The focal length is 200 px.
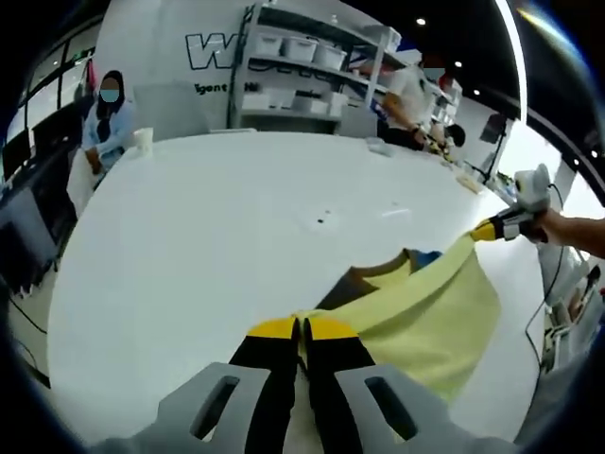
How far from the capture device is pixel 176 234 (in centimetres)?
24.8

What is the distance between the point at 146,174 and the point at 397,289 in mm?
546

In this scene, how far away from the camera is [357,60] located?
6.849 feet

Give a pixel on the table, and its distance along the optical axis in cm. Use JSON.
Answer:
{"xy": [208, 255], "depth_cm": 23.4}

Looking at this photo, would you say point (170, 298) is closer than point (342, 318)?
No

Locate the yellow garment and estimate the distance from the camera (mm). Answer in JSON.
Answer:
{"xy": [430, 312], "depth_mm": 185}

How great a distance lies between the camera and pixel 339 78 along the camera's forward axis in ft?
7.32

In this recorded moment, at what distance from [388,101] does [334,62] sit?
96.4 cm

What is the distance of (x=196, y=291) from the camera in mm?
190

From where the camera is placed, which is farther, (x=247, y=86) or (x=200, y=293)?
(x=247, y=86)

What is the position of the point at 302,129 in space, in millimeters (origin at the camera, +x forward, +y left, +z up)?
(2418, 56, 1277)

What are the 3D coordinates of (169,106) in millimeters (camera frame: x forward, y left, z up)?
(636, 626, 551)

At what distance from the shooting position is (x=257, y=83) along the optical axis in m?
1.86

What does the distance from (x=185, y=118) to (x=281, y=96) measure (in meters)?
1.40

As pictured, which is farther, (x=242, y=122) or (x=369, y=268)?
(x=242, y=122)

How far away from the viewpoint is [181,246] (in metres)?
0.23

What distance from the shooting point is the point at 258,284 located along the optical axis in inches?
8.62

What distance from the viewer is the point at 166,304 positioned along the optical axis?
0.17 m

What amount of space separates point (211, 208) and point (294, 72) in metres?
2.51
